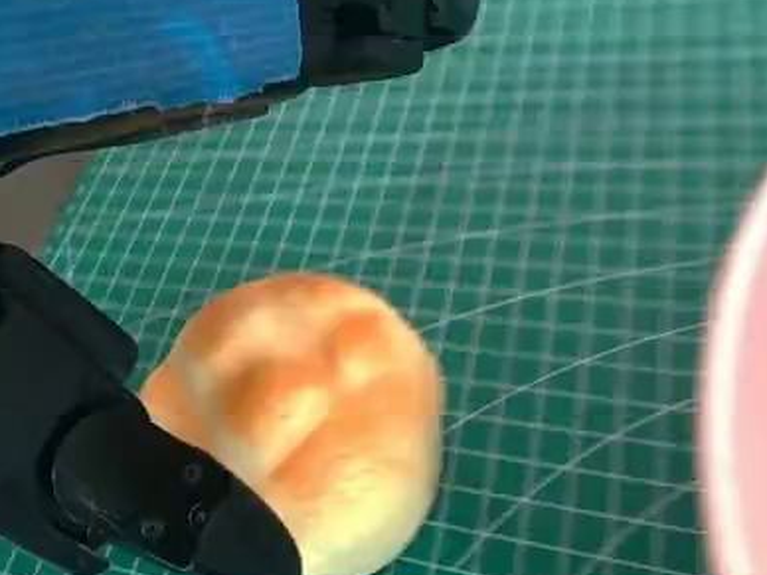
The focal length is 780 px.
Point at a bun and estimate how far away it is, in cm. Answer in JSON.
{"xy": [309, 417], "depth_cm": 16.9}
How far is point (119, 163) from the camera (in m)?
0.32
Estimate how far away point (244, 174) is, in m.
0.29
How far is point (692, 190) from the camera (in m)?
0.23
